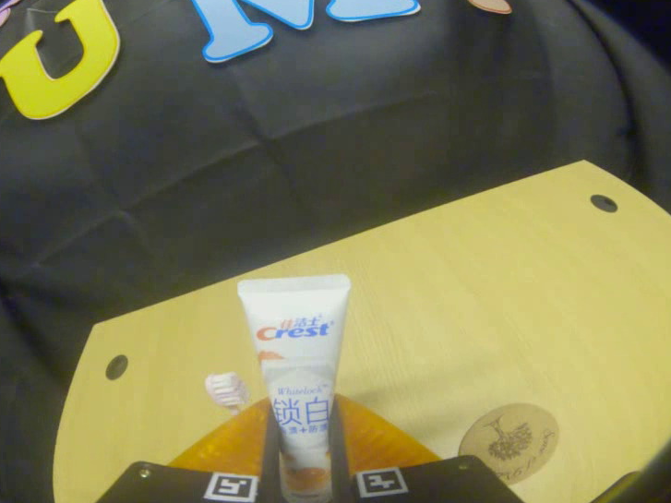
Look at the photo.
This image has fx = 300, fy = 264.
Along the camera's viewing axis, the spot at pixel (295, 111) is 39 centimetres out.
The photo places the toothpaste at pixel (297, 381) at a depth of 11 centimetres.
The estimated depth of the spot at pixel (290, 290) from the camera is 11 centimetres.
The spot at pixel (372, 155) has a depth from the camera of 45 centimetres.
